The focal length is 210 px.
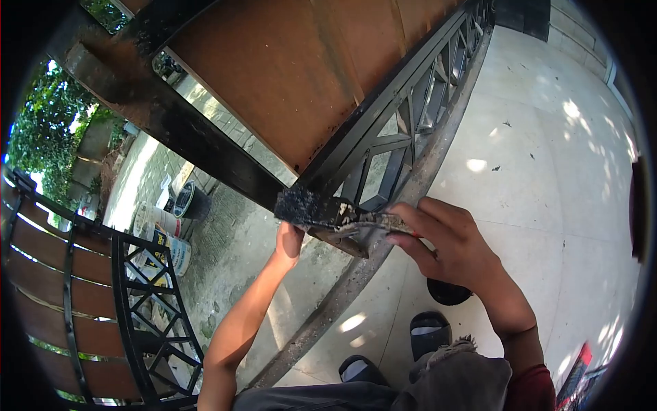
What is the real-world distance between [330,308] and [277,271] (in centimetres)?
39.9

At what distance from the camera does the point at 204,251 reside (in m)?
1.146

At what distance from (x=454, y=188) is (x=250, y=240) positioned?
0.886 meters

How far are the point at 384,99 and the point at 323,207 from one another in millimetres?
220

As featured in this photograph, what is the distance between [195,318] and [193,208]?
700 millimetres

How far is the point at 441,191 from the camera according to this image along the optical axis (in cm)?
58.1

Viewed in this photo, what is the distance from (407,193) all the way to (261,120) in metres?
0.606

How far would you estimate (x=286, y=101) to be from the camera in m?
0.203

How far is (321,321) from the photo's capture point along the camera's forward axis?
25.72 inches

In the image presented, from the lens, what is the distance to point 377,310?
1.797 ft

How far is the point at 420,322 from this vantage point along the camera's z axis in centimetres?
46.9

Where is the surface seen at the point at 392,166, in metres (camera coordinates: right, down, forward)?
(0.174, -0.115, 0.521)

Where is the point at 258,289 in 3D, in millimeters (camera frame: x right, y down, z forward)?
(-114, 135, 330)

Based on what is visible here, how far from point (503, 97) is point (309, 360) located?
1.310 m

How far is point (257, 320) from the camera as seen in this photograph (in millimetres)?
325

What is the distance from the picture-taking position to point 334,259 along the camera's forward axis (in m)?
0.683

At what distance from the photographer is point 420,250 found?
0.188 metres

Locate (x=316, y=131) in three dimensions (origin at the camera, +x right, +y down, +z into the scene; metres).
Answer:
(-0.012, -0.105, 0.266)
